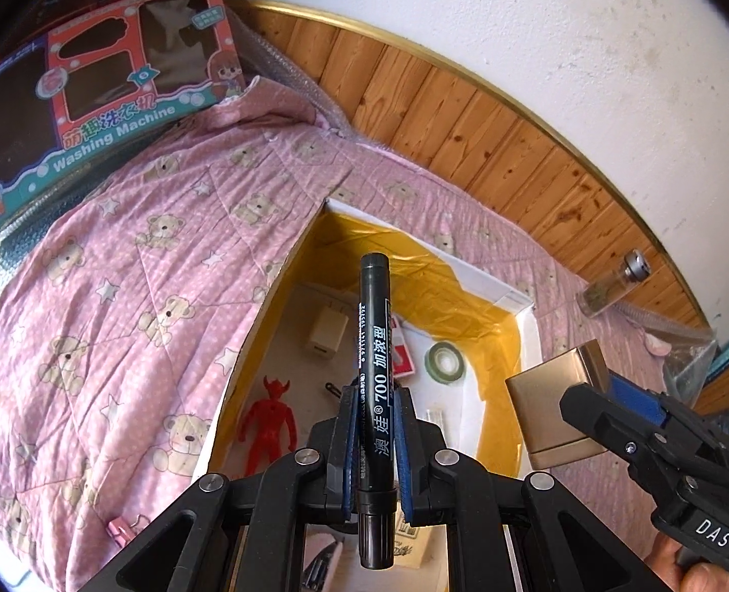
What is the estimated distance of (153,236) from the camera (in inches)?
11.70

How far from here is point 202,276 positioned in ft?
0.96

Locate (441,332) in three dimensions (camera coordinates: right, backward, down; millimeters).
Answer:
(87, -345, 41)

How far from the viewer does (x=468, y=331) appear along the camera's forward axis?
1.093 ft

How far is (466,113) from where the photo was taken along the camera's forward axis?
1.606 feet

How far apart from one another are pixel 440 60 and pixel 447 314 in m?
0.46

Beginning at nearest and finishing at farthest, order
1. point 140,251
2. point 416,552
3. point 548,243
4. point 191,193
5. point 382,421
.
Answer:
point 382,421 < point 416,552 < point 140,251 < point 191,193 < point 548,243

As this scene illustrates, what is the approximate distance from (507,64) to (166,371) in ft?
2.16

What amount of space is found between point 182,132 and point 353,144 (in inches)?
12.56

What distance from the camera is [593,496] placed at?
308 mm

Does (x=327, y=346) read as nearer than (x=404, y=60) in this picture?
Yes

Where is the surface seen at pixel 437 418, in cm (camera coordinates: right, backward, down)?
(7.6, -30.4, 12.8)

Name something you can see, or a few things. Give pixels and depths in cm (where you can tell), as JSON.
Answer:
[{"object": "glass jar", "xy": [612, 284]}, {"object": "open cardboard box", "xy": [503, 294], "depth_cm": 28.0}, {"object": "black marker pen", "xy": [374, 334], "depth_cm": 12.5}, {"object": "pink clip", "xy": [118, 535]}, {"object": "white charger", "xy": [326, 334], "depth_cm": 29.1}, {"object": "pink bear-print quilt", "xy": [123, 284], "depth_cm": 25.4}]

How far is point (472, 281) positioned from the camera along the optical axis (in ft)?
0.91

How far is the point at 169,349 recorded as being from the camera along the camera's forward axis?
0.23 m

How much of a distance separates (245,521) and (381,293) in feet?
0.34

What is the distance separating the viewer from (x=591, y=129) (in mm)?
419

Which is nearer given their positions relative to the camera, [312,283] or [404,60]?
[312,283]
